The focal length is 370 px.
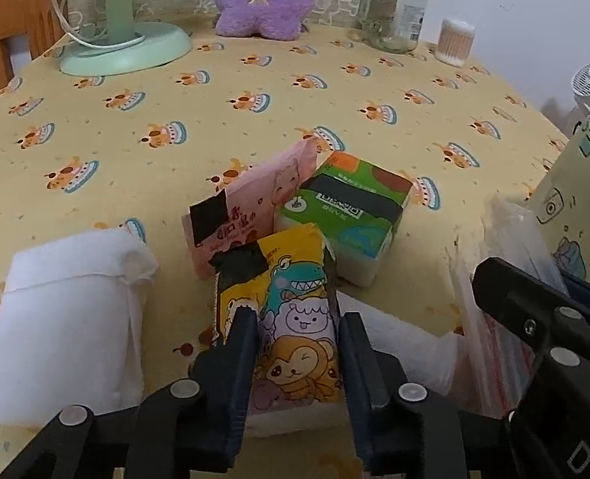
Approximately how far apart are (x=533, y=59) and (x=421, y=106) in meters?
0.520

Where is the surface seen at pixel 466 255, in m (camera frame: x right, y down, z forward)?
(0.068, 0.007, 0.137)

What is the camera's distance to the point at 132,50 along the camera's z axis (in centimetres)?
34.7

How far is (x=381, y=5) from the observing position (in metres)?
0.441

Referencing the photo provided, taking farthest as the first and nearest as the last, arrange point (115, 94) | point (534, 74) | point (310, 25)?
1. point (534, 74)
2. point (310, 25)
3. point (115, 94)

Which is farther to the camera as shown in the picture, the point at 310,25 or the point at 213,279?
the point at 310,25

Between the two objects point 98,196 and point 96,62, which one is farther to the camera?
point 96,62

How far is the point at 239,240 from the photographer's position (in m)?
0.178

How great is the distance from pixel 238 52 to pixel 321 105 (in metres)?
0.165

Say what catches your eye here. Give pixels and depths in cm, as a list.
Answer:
- yellow cartoon tissue pack (287, 316): 11.7 cm
- pink tissue pack (254, 201): 17.3 cm
- white pouch (61, 316): 11.9 cm
- white folded cloth (405, 340): 13.5 cm

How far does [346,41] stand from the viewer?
1.613 feet

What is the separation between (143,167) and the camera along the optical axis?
227 mm

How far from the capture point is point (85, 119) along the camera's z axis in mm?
266

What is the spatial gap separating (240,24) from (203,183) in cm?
33.6

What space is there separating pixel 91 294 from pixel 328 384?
0.306 ft

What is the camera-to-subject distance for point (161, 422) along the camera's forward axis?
6.5cm

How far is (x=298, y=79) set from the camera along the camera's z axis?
35.5cm

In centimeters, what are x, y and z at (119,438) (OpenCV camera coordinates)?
(-3.7, 4.3, 6.5)
